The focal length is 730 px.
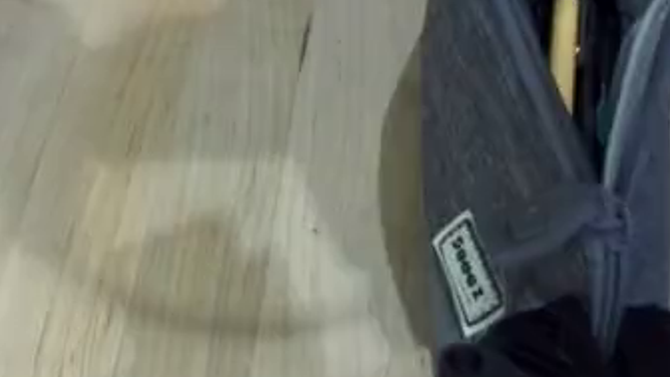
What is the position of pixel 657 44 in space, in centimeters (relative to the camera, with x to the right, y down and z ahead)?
(9.0, -4.0, 19.8)

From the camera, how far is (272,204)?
28.7 cm

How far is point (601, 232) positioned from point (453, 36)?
3.30 inches

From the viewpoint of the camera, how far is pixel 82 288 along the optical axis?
0.875ft

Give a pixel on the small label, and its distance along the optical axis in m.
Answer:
[467, 272], 0.229 m

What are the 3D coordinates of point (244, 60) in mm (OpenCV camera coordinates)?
(-37, -54, 324)

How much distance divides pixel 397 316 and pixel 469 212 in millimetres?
57

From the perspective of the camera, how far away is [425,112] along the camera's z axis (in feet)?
0.76

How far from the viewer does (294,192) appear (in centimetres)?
29.0

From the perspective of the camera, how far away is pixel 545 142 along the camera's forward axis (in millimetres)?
198

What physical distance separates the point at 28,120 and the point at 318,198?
0.12m

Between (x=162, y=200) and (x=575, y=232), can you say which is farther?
(x=162, y=200)

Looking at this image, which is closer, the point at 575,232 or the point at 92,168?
the point at 575,232

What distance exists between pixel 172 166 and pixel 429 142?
10.8 centimetres

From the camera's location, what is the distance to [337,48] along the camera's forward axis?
1.083 ft

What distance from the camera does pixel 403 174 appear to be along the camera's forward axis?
297mm

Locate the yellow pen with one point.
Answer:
(563, 40)

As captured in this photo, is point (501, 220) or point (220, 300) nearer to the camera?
point (501, 220)

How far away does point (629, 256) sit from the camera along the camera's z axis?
0.584ft
